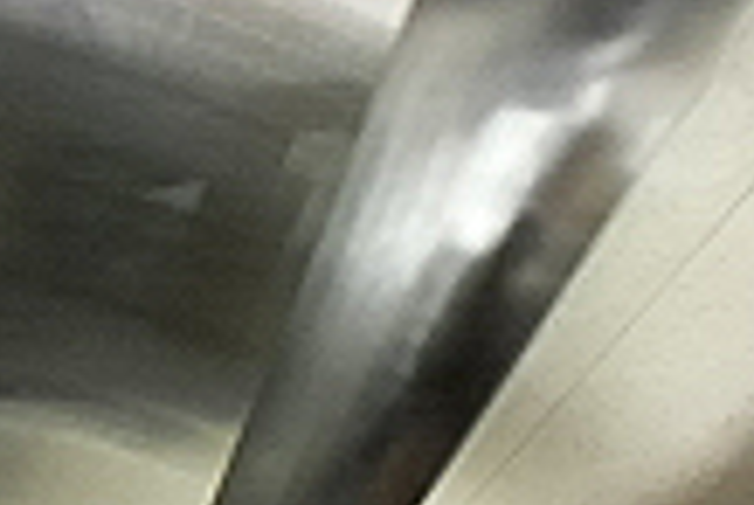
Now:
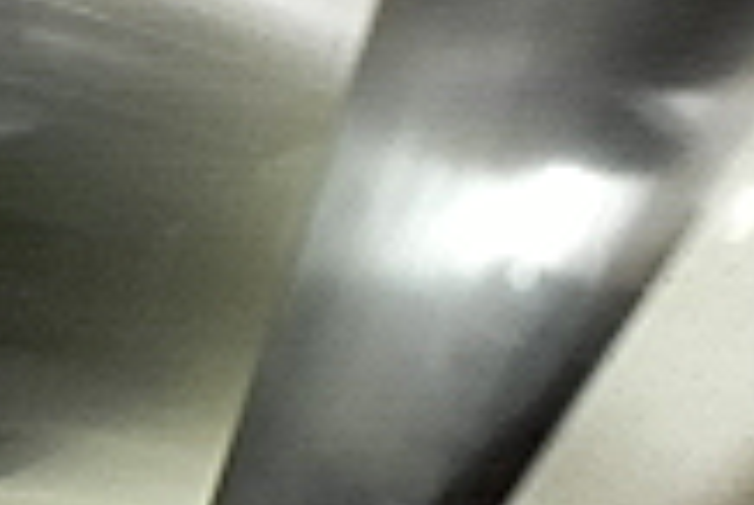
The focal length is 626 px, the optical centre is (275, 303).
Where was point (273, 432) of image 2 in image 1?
on the gripper
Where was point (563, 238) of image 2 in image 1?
moved
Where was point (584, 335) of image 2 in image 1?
on the gripper
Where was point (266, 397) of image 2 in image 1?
on the gripper
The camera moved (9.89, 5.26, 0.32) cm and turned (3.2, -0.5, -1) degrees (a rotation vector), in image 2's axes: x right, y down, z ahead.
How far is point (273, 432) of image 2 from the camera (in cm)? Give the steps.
Same point in image 1: it moves with the camera, so can't triangulate
Depth: about 8.1 cm
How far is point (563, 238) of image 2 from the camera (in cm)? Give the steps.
Same point in image 1: it moved, so can't triangulate
Depth: about 6.3 cm
